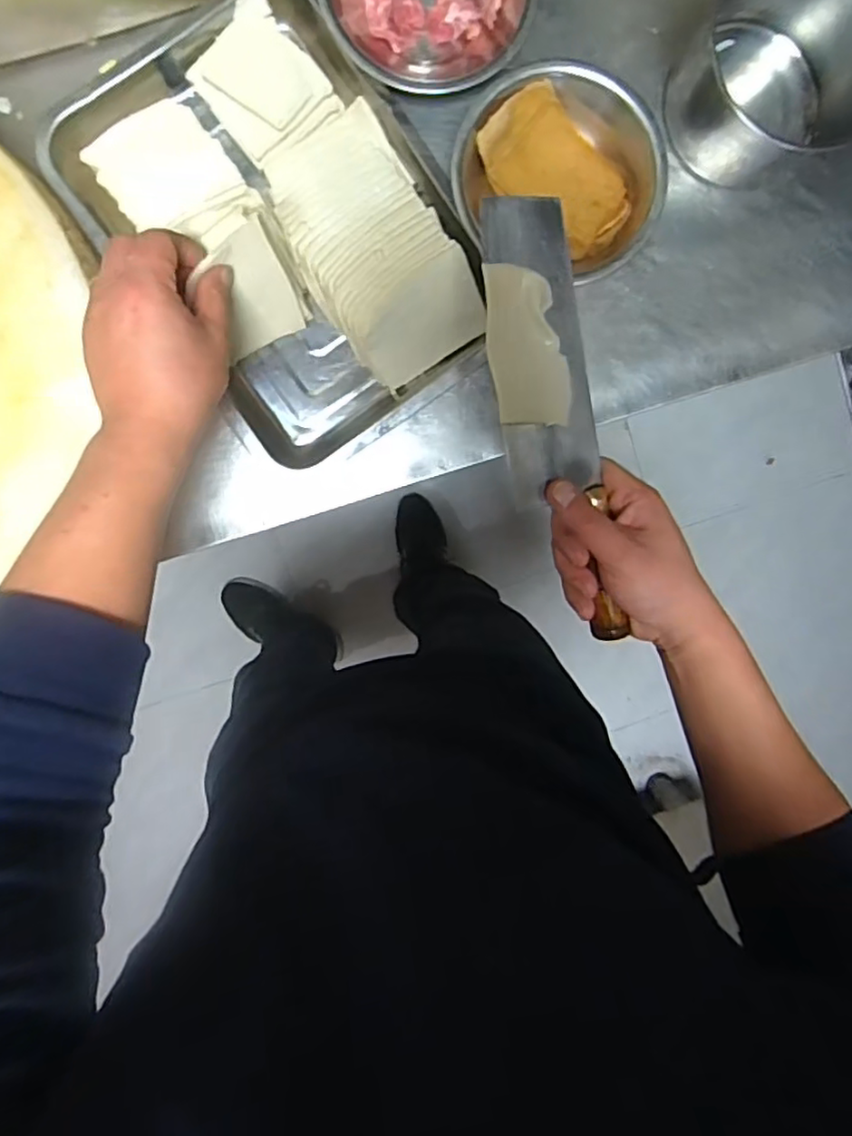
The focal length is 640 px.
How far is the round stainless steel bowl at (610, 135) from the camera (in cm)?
53.0
